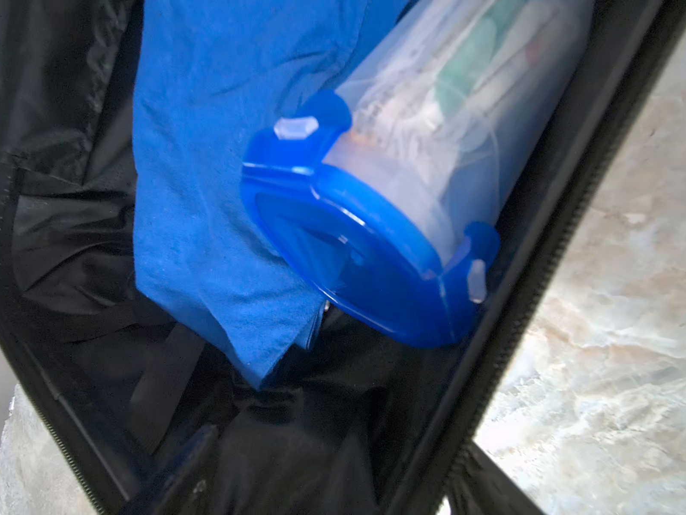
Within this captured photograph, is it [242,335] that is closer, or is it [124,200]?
[242,335]

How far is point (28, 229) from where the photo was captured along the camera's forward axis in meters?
0.210

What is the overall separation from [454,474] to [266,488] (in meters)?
0.076

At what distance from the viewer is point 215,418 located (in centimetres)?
14.7

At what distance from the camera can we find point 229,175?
154 millimetres

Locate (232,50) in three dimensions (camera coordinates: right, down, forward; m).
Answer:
(-0.061, -0.104, 0.160)

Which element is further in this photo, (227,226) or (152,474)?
(227,226)

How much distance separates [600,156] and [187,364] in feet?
0.615

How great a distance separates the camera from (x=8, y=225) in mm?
204

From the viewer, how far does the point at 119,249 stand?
0.236 metres

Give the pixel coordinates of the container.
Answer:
(416, 178)

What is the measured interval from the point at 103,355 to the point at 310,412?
135mm

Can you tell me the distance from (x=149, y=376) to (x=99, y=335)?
0.239 feet

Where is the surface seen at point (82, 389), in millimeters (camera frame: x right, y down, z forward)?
(-135, 64, 137)

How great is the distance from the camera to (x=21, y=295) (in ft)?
0.610

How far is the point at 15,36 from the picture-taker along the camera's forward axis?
193 millimetres

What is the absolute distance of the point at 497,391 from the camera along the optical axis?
0.567ft

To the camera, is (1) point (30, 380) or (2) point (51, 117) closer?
(1) point (30, 380)
